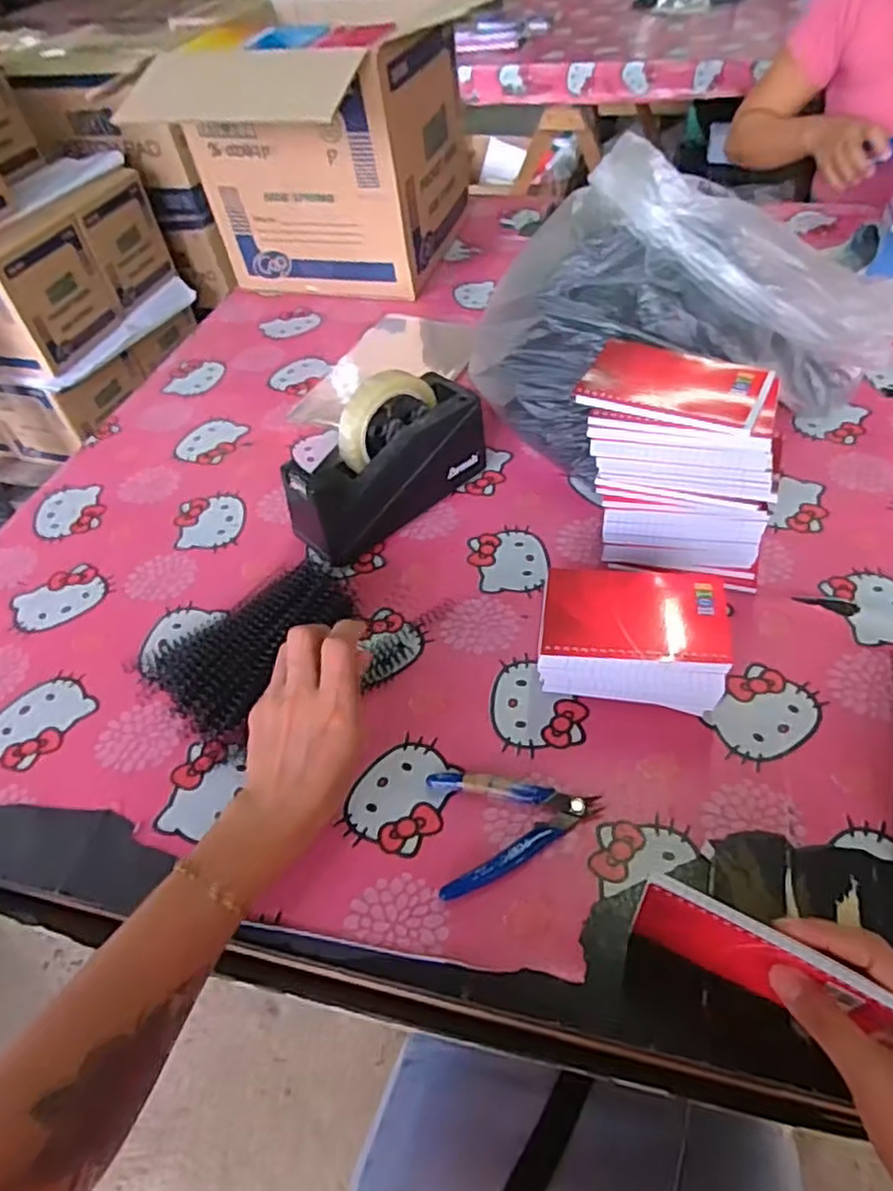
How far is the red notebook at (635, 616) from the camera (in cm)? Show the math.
Edges: (542, 611), (729, 619)
Real span ≈ 13.6 cm
Apparent span = √((729 − 542)² + (619 − 611)²) = 187 px
Focal length ≈ 700 px
Depth = focal length × real span ÷ apparent span = 700 × 13.6 ÷ 187 = 50.9 cm
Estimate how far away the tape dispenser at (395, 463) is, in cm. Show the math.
Edges: (295, 533), (473, 392)
Real span ≈ 21.9 cm
Apparent span = √((473 − 295)² + (533 − 392)²) = 227 px
Depth = focal length × real span ÷ apparent span = 700 × 21.9 ÷ 227 = 67.5 cm
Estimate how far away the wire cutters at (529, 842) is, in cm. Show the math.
Edges: (439, 896), (598, 798)
Real span ≈ 13.1 cm
Apparent span = √((598 − 439)² + (896 − 798)²) = 187 px
Depth = focal length × real span ÷ apparent span = 700 × 13.1 ÷ 187 = 49.0 cm
